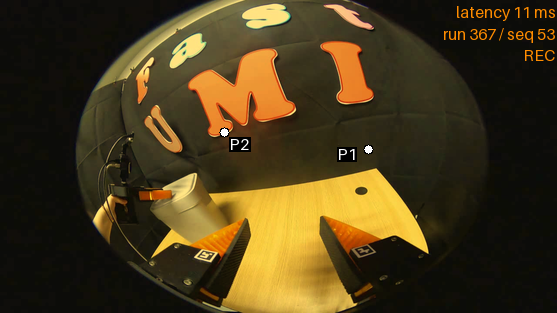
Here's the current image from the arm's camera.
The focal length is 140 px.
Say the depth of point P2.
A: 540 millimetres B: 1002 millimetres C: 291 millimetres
A
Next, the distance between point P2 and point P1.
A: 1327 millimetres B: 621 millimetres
B
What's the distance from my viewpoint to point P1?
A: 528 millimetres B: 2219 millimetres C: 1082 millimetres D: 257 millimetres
A
